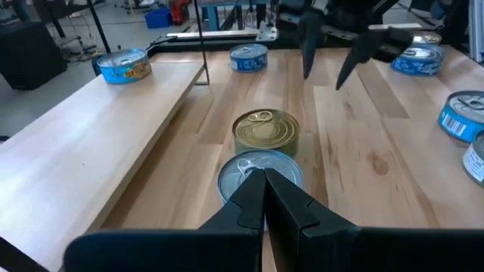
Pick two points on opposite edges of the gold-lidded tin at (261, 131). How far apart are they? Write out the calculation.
True size: about 8.0 cm
Endpoints: (232, 129), (298, 134)
Apparent size = sqrt((298 - 232)^2 + (134 - 129)^2) = 66 px
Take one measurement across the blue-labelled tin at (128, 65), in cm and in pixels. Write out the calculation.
True size: about 7.9 cm
Endpoints: (102, 73), (148, 59)
Apparent size = sqrt((148 - 102)^2 + (73 - 59)^2) = 48 px
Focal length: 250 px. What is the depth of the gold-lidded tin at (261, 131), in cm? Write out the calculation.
Distance = focal length * true size / apparent size = 250 * 8.0 / 66 = 30.3 cm
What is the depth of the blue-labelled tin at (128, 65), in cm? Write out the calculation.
Distance = focal length * true size / apparent size = 250 * 7.9 / 48 = 41.1 cm
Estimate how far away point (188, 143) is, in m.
0.349
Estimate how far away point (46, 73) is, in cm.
298.1
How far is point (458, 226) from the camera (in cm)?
22.1
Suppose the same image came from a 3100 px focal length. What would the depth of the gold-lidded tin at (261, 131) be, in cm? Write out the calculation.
Distance = focal length * true size / apparent size = 3100 * 8.0 / 66 = 375.8 cm
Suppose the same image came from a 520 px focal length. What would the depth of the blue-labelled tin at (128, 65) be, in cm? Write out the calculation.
Distance = focal length * true size / apparent size = 520 * 7.9 / 48 = 85.6 cm
